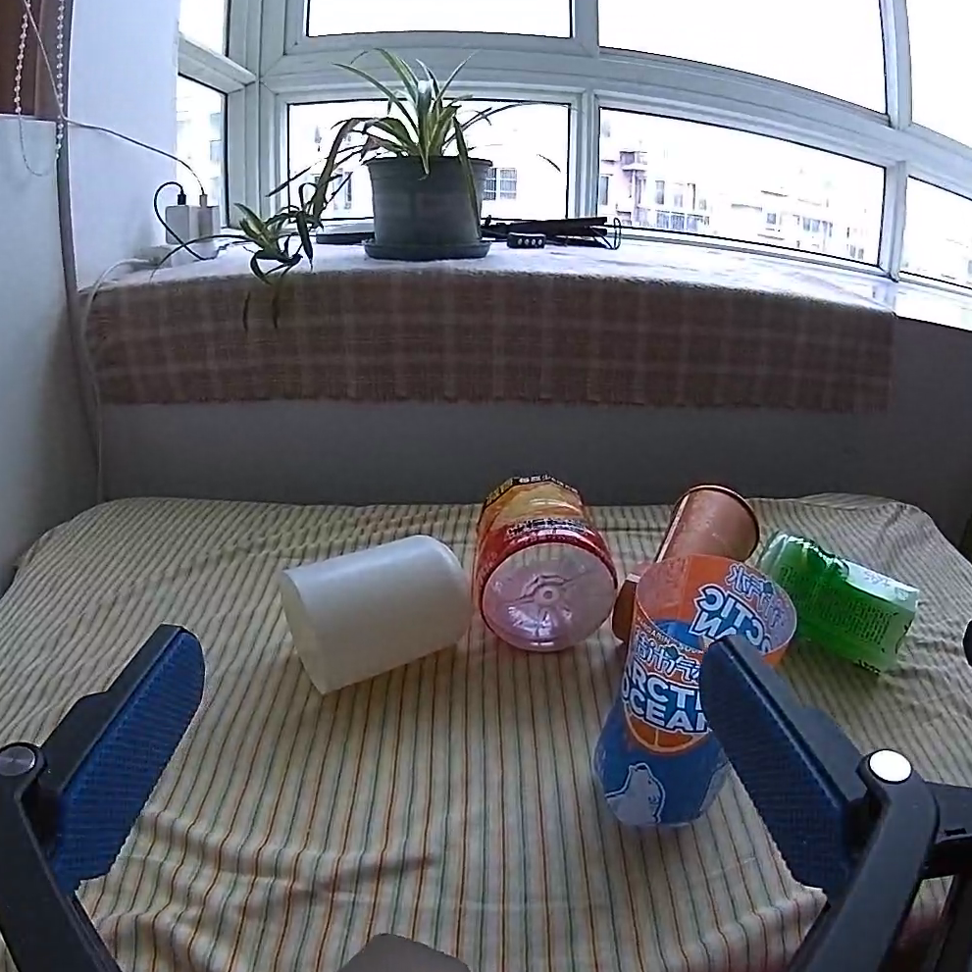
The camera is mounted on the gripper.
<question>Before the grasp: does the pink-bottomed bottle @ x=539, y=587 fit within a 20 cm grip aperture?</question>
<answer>yes</answer>
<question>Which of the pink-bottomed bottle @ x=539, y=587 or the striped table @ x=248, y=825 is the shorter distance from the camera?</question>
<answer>striped table</answer>
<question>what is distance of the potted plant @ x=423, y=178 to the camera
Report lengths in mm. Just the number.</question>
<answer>610</answer>
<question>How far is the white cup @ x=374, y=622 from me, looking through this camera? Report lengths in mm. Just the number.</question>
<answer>317</answer>
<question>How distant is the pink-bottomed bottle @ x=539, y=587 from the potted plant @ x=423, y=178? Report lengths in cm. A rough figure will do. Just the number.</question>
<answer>47</answer>
